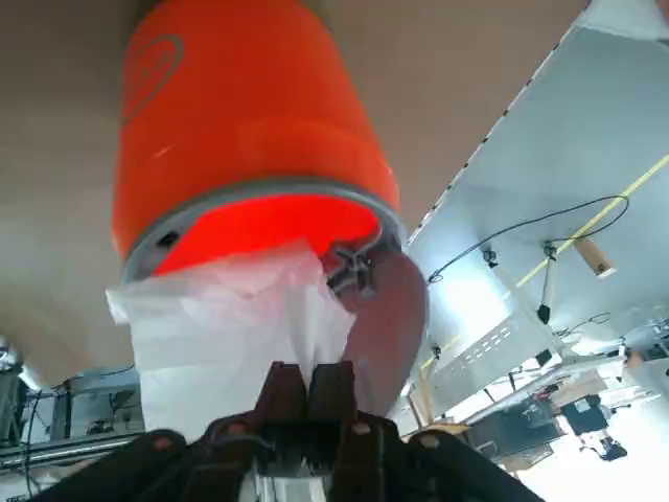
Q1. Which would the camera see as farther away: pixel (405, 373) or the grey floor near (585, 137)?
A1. That's the grey floor near (585, 137).

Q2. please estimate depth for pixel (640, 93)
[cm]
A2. 156.8 cm.

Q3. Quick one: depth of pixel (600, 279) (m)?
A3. Pixel (600, 279) sits about 3.120 m away.

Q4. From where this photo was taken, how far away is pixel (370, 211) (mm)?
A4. The depth is 232 mm.

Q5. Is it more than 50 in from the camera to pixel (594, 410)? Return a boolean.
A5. True

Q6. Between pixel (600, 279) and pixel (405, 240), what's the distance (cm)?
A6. Roughly 351.5 cm.

